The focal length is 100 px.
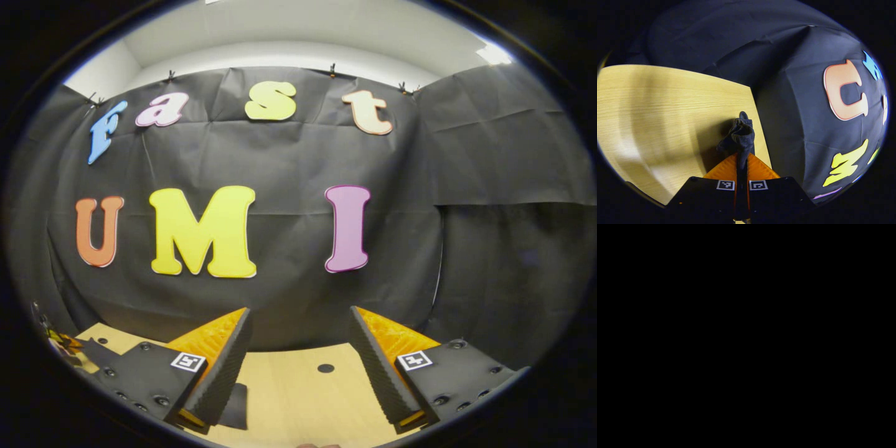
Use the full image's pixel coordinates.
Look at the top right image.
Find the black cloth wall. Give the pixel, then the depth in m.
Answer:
(800, 109), 0.367 m

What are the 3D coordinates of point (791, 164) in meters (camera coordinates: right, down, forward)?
(0.243, 0.317, 0.427)

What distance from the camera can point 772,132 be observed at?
0.454 metres

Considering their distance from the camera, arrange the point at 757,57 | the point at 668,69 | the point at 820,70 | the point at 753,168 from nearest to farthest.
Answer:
the point at 753,168 < the point at 668,69 < the point at 820,70 < the point at 757,57

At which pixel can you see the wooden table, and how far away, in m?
[663, 118], 0.132 m

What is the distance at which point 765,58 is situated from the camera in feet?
1.427

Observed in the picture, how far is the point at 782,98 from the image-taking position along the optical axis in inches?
15.64

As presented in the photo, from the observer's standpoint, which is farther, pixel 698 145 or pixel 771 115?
pixel 771 115

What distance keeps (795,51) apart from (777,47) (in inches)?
4.02

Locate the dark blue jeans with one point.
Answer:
(739, 136)

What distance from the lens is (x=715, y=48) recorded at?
1.400 ft

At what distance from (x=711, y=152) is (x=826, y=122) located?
0.445 meters

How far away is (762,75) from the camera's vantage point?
461 mm

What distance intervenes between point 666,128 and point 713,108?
13.9cm

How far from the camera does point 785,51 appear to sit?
0.367 m

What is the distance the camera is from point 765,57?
17.06 inches

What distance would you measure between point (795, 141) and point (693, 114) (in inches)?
16.72

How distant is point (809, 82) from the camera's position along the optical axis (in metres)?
0.337

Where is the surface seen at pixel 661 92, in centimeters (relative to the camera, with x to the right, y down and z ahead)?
(-15.9, -4.3, 13.5)

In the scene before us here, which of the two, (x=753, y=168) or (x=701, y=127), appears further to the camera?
(x=701, y=127)
